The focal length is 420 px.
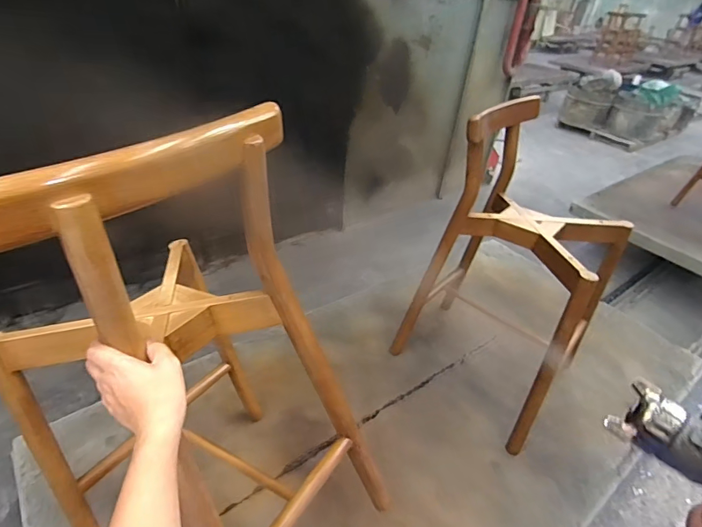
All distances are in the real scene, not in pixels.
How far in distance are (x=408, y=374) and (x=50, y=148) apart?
1.793 meters

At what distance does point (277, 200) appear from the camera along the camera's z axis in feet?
8.683

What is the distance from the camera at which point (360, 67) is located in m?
2.543

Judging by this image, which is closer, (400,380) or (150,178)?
(150,178)

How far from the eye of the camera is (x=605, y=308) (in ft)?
6.024

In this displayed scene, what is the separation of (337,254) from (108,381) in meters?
2.518

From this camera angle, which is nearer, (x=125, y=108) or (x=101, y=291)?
(x=101, y=291)

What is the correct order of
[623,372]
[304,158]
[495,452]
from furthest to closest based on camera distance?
[304,158] → [623,372] → [495,452]

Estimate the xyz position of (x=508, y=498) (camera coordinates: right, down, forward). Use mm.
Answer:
(437, 652, 1170)

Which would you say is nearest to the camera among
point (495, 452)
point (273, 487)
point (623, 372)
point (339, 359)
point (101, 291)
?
point (101, 291)

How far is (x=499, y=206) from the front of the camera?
4.337 ft

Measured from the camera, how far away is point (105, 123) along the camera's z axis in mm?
1942

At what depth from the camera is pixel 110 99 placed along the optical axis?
191.3 cm

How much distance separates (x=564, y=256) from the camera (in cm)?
103.4

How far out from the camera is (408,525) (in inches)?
42.65

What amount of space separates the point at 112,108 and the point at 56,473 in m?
1.684

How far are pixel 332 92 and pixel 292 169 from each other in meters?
0.507

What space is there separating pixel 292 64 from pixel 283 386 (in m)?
1.639

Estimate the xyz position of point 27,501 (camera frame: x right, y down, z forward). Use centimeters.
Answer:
(-82.1, 60.4, 106.9)

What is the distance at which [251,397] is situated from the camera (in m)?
1.243

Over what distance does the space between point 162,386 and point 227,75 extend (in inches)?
76.79

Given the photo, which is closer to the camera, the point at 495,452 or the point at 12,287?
the point at 495,452

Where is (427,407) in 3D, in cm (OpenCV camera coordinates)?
(25.0, 46.8, 137.2)
